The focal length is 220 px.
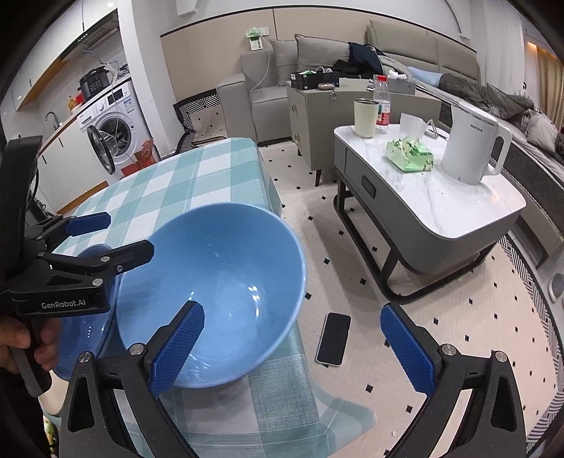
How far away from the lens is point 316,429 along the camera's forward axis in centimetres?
14.0

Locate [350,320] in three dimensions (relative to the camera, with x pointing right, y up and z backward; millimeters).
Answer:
(182, -241, -637)

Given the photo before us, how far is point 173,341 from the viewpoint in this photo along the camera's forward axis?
75mm

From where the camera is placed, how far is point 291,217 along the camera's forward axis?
3.096ft

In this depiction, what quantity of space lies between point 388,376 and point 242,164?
0.69 meters

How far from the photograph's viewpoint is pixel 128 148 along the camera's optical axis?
4.128 ft

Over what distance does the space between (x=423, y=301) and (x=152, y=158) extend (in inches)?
77.34

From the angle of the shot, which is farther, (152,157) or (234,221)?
(152,157)

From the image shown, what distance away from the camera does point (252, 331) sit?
184mm

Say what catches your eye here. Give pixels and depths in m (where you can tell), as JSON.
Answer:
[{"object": "white kettle", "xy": [472, 148]}, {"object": "bottle", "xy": [381, 104], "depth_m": 0.583}, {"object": "green tissue pack", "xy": [409, 155], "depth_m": 0.486}, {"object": "phone", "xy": [333, 338], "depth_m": 0.605}, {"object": "washing machine", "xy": [113, 120]}, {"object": "cream cup", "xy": [365, 118], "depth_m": 0.595}]

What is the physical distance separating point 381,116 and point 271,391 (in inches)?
32.11

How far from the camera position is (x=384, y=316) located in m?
0.11

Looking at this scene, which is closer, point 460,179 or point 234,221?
point 234,221

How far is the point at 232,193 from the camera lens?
0.36 meters

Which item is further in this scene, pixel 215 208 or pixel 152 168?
pixel 152 168

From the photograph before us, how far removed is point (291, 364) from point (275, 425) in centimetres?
6.5

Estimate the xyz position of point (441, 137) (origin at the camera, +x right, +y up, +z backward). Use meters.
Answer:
(0.643, 0.458, -0.682)

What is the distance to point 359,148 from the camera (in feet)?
1.98
